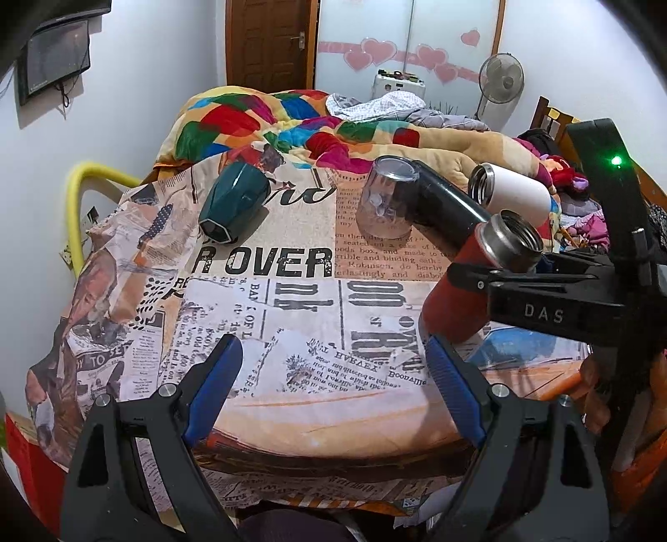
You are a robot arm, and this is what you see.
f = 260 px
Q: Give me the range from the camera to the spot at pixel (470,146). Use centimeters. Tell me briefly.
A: The camera is separated from the spot at pixel (470,146) by 62.3 centimeters.
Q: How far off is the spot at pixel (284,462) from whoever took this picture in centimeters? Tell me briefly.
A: The range from the camera to the spot at pixel (284,462) is 18.2 centimeters.
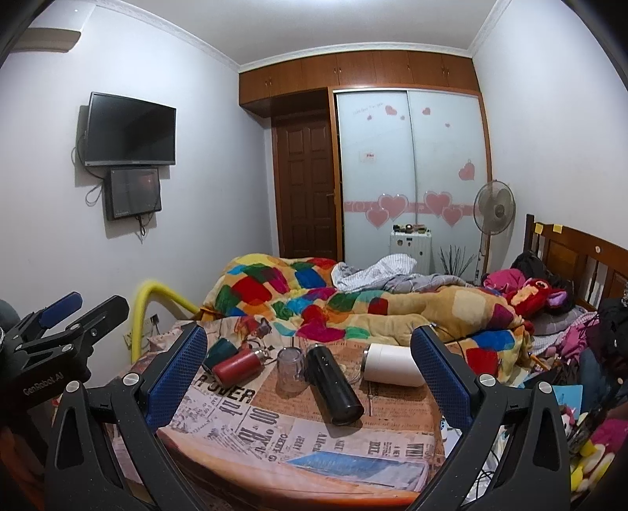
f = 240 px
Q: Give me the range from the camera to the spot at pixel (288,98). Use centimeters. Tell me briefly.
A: The camera is separated from the spot at pixel (288,98) by 219.5 centimeters.
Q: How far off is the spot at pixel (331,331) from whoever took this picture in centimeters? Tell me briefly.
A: The range from the camera to the spot at pixel (331,331) is 82.7 centimeters.
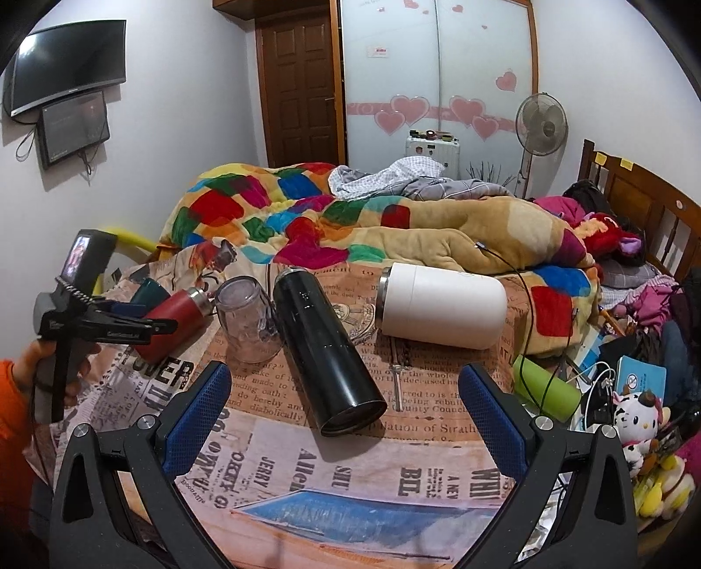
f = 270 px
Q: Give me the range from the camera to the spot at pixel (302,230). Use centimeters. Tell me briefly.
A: The camera is separated from the spot at pixel (302,230) by 69.6 centimeters.
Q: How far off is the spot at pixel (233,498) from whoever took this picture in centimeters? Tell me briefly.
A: The range from the camera to the spot at pixel (233,498) is 17.9 centimeters.
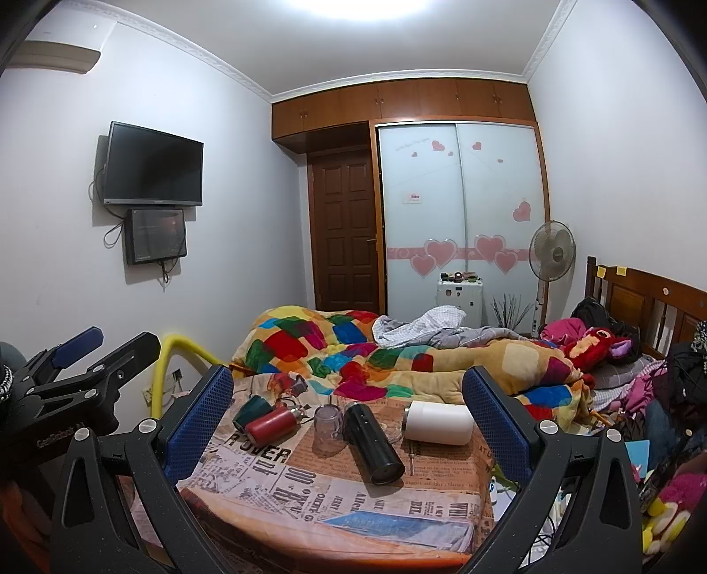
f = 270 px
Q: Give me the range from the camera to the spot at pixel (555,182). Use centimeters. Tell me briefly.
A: The camera is separated from the spot at pixel (555,182) by 160.4 centimeters.
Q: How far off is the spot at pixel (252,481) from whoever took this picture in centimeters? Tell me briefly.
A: The range from the camera to the spot at pixel (252,481) is 40.5 centimeters.
